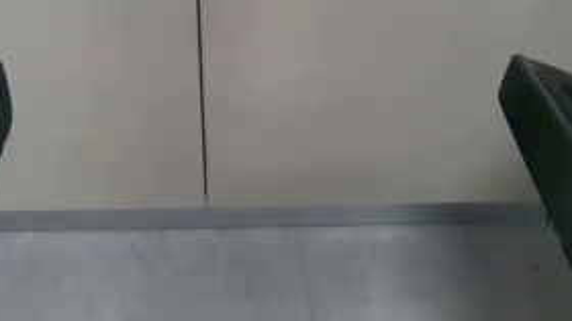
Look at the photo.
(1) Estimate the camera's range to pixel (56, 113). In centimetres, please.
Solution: 64.2 cm
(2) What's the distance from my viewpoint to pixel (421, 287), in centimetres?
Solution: 84.5 cm
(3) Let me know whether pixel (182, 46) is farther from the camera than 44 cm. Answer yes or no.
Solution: yes
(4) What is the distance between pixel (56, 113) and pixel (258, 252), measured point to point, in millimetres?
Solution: 329 mm
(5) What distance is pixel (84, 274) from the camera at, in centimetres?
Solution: 81.2 cm
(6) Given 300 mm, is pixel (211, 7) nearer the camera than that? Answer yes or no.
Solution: no
